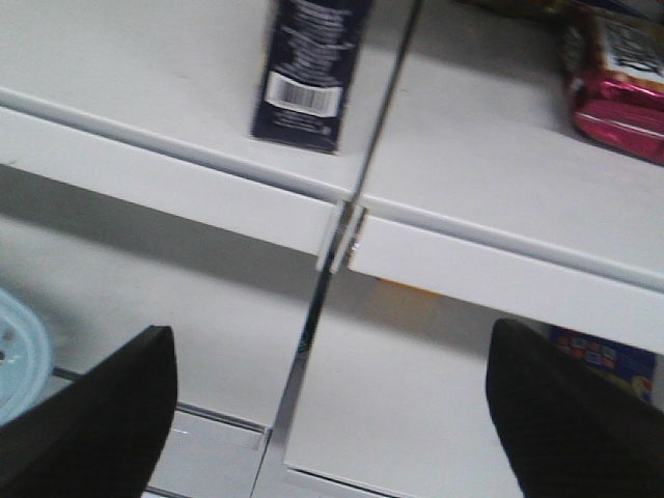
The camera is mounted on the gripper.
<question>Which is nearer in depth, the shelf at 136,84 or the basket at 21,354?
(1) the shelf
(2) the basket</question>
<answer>(1)</answer>
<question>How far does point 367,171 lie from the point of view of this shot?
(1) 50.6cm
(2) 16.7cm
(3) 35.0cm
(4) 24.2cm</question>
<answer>(4)</answer>
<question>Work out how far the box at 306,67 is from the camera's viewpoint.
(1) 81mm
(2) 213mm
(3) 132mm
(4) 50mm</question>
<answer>(2)</answer>
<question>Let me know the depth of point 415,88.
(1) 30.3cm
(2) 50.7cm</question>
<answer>(1)</answer>
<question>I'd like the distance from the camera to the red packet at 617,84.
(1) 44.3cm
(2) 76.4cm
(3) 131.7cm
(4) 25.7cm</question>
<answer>(4)</answer>
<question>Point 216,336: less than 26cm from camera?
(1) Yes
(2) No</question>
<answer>(2)</answer>
